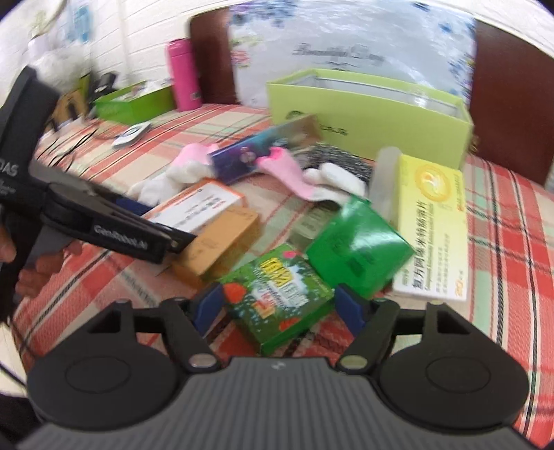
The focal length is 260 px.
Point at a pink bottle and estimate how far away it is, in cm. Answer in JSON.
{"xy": [179, 49], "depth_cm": 47.9}
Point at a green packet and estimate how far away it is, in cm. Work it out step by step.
Pixel: (358, 250)
Endpoints: (329, 285), (386, 222)
Span in pixels = √((386 - 329)² + (285 - 222)²) = 85 px
Real span ≈ 5.8 cm
Depth = focal length · real span / span in pixels = 260 · 5.8 / 85 = 17.7 cm
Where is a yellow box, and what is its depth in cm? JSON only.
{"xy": [429, 219], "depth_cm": 17.8}
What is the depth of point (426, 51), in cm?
29.6
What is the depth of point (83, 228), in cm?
11.5
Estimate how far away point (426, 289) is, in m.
0.158
